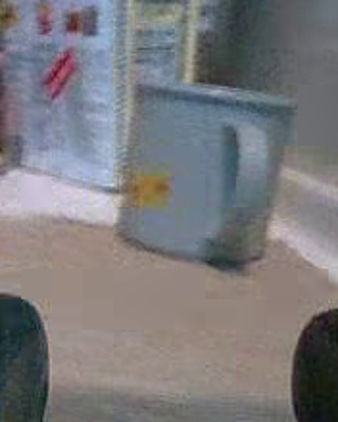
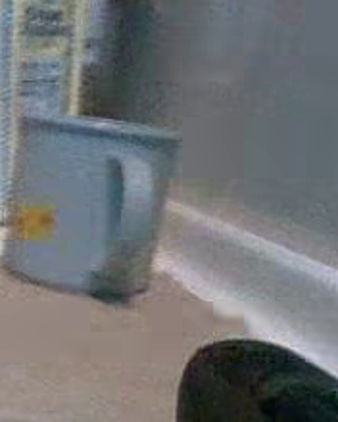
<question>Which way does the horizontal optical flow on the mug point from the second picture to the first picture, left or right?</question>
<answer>right</answer>
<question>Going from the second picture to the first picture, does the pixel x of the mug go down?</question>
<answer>no</answer>
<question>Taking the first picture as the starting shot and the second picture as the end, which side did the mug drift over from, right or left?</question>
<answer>right</answer>
